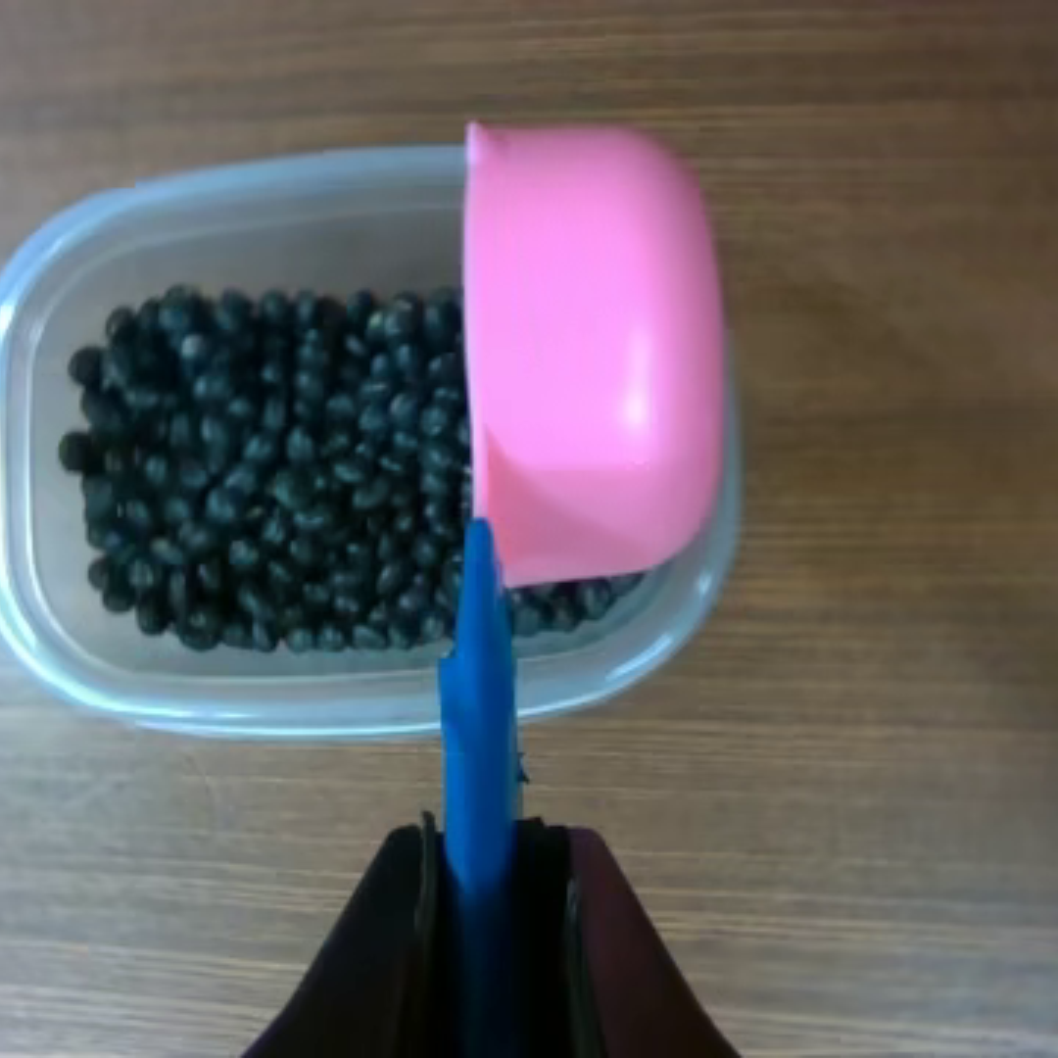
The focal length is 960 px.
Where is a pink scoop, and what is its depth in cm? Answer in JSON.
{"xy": [592, 277], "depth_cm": 12.8}
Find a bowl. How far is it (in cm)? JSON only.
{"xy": [339, 221], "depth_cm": 21.1}
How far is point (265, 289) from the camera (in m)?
0.23
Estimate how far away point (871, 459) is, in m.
0.26
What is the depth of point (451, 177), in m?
0.20
